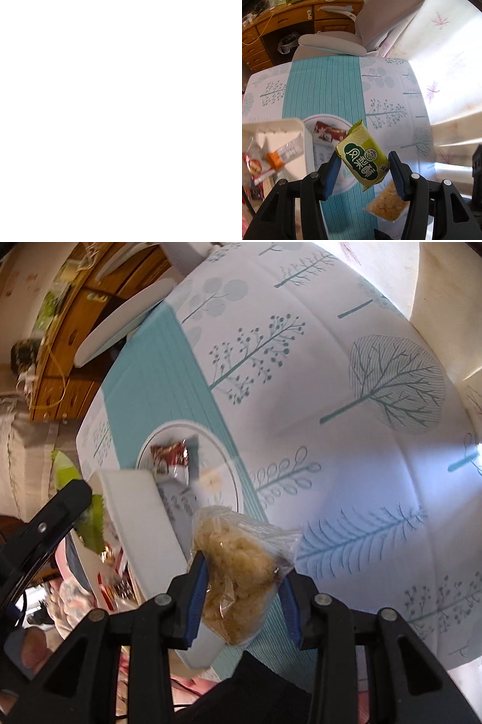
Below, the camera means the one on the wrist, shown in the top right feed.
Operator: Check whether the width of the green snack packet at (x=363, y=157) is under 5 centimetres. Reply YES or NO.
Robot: YES
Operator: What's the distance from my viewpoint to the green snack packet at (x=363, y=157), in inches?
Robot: about 4 inches
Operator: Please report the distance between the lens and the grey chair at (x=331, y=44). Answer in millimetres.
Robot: about 278 millimetres
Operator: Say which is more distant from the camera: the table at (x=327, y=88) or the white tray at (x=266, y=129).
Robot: the table
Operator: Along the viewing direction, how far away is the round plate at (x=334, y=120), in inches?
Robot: about 11 inches
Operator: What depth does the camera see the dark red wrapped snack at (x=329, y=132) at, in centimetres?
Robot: about 26 centimetres
